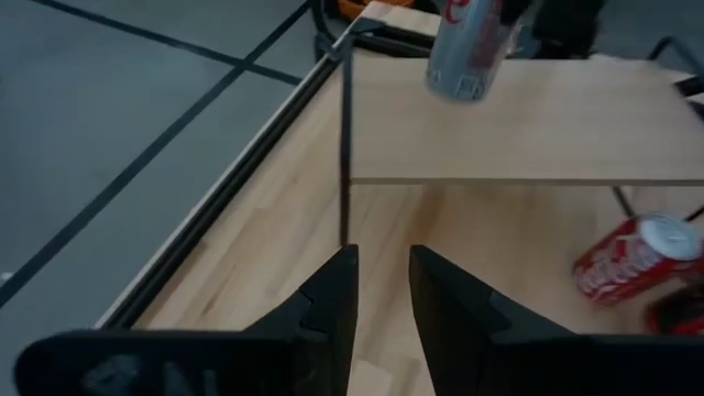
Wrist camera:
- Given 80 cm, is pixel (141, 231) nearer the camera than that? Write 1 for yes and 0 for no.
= 0
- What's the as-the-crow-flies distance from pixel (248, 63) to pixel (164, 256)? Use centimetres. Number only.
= 195.5
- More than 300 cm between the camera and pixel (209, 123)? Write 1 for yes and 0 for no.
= 0
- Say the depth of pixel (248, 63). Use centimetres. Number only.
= 213.3
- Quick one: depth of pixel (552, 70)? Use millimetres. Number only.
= 448
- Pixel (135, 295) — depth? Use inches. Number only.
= 16.4
